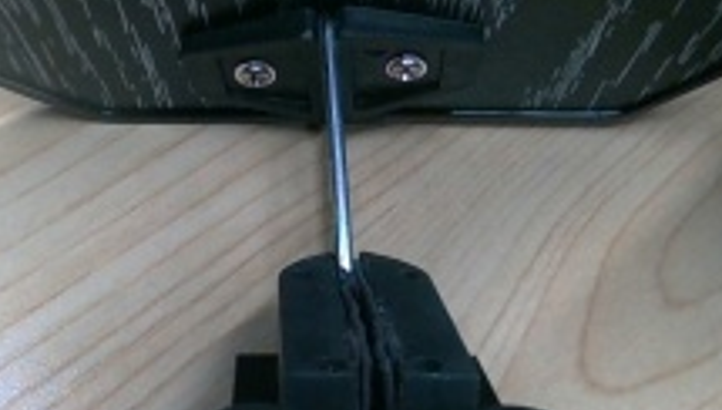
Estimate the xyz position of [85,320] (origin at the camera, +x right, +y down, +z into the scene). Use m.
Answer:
(-0.044, 0.019, 0.112)

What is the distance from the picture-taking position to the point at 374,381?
7.8cm

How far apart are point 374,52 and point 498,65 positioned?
0.068 ft

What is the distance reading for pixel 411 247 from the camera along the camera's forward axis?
0.125 m

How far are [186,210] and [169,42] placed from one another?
37mm

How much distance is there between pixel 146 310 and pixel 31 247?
0.080ft

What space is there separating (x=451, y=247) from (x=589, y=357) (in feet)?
0.091

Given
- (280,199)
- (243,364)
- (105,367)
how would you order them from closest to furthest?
(243,364) < (105,367) < (280,199)

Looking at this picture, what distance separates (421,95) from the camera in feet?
0.354

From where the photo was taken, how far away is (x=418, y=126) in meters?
0.142

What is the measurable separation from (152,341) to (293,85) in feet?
0.148

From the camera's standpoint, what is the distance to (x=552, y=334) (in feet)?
0.382

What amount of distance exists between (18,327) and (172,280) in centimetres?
2.6

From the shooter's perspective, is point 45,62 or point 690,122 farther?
point 690,122

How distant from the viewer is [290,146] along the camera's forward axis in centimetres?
13.7

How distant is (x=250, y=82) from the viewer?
0.336 ft

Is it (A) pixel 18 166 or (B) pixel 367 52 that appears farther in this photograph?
(A) pixel 18 166

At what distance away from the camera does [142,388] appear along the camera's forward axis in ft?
0.348

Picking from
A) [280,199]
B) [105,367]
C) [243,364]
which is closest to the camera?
[243,364]

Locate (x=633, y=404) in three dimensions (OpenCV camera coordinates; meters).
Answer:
(0.040, 0.030, 0.110)

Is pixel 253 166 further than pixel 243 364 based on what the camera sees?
Yes

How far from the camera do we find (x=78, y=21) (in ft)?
0.305

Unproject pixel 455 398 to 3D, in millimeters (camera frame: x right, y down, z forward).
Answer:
(9, 19, 73)
